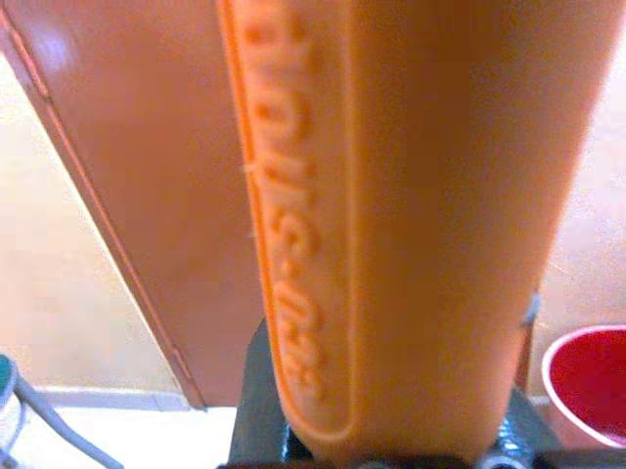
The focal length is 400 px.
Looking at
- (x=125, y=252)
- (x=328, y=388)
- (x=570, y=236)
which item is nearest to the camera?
(x=328, y=388)

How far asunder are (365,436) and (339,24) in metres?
0.058

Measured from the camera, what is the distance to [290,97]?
1.81 inches

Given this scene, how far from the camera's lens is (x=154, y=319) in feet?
3.055

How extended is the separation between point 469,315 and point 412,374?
0.012 metres

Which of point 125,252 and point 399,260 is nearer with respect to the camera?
point 399,260

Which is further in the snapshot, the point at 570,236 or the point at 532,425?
the point at 570,236

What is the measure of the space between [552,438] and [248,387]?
2.05 inches

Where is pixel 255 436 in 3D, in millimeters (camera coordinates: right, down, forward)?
(-10, 34, 66)

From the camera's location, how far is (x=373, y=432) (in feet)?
0.203

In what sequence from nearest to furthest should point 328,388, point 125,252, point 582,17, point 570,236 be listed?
point 582,17
point 328,388
point 570,236
point 125,252

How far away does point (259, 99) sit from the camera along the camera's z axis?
4.8 cm

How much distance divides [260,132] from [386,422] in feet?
0.153

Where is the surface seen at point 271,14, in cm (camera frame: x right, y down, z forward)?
(-0.5, -2.4, 4.3)

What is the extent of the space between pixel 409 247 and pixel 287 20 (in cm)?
2.9

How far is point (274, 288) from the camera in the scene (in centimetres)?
6.1

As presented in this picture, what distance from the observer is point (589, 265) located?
656mm

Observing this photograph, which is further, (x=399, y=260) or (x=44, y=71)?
(x=44, y=71)

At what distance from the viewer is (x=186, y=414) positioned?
105.7 centimetres

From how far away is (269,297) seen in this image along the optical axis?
0.208 feet

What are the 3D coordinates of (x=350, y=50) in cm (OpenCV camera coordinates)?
(0.3, -1.9, 4.0)

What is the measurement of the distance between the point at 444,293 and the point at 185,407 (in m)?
1.168

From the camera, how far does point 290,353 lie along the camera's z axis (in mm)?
63
